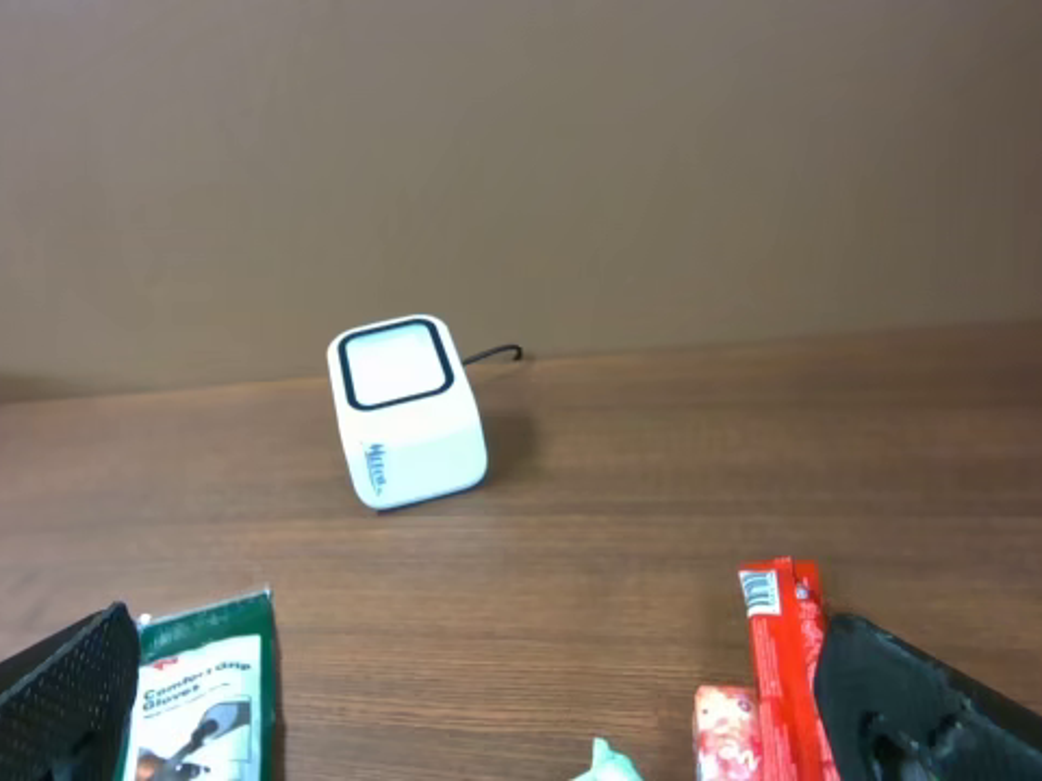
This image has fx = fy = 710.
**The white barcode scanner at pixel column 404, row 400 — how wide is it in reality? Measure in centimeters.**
8.8 cm

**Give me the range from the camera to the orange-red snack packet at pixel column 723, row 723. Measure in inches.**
10.0 in

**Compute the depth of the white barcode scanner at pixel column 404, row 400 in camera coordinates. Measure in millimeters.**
459 mm

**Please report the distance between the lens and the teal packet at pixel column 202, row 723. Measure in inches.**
12.5 in

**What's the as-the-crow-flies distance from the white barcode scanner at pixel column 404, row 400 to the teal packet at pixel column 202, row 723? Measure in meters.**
0.217 m

